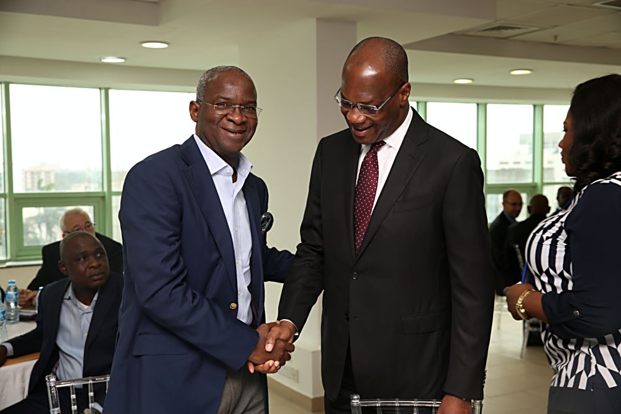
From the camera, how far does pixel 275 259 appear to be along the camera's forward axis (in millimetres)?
2367

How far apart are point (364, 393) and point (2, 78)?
559 cm

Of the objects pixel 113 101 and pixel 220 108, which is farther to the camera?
pixel 113 101

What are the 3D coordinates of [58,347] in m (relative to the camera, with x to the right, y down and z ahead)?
(-1.18, 0.66, 3.09)

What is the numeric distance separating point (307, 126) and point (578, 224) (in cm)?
277

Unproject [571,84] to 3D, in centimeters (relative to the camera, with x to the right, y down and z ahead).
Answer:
(342, -161, 865)

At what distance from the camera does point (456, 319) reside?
1.89 meters

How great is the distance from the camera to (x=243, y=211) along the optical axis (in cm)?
213

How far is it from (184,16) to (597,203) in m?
3.08

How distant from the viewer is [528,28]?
584 centimetres

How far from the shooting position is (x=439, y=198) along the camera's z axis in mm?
1885

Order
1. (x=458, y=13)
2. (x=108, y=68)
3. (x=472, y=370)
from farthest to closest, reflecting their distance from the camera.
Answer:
(x=108, y=68) → (x=458, y=13) → (x=472, y=370)

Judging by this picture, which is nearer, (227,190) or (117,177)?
(227,190)

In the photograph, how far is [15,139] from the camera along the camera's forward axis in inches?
270

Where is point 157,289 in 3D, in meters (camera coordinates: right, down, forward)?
(-0.43, 0.23, 1.84)

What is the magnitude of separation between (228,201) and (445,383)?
0.85 metres

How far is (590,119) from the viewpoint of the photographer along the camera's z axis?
196 centimetres

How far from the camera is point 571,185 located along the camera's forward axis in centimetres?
1069

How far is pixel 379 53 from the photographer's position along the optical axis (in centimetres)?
187

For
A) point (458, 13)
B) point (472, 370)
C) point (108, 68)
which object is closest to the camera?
point (472, 370)

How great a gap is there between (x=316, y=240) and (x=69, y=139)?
5.71 metres

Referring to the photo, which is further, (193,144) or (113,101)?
(113,101)

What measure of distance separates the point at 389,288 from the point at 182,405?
697 mm
